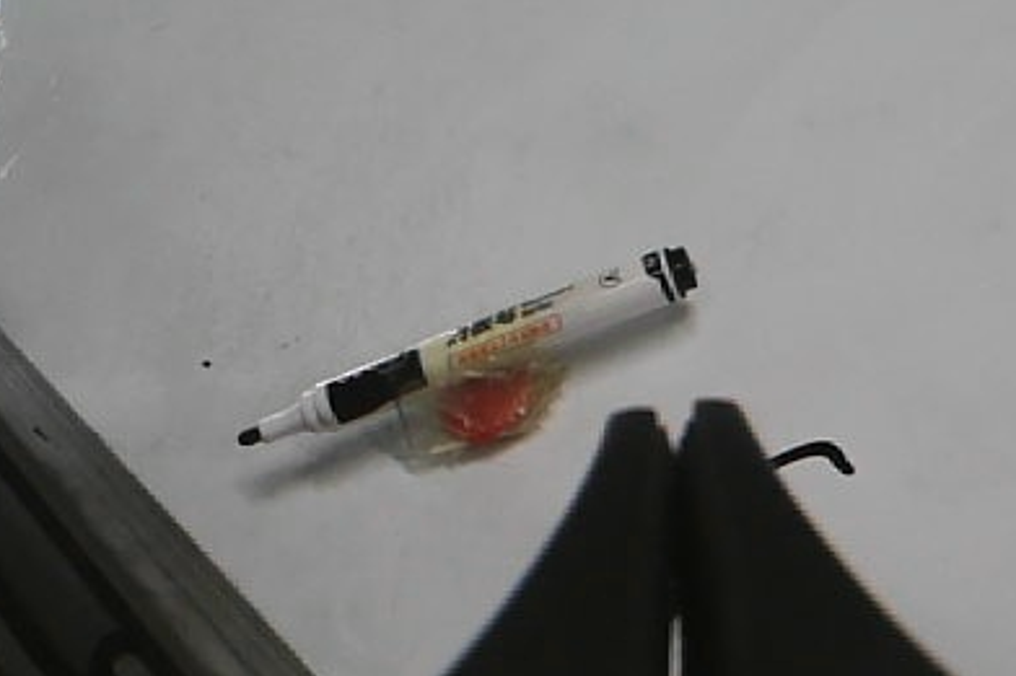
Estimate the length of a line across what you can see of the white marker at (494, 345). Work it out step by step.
True span ≈ 14.6 cm
Endpoints: (243, 443), (692, 268)
Apparent span = √((692 − 243)² + (443 − 268)²) = 482 px
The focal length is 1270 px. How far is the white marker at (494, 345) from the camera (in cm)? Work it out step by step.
Depth = focal length × true span ÷ apparent span = 1270 × 14.6 ÷ 482 = 38.5 cm
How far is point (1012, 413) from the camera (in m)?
0.32
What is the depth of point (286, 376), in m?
0.40
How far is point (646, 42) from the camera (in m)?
0.45
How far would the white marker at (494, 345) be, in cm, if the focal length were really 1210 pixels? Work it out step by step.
Depth = focal length × true span ÷ apparent span = 1210 × 14.6 ÷ 482 = 36.7 cm
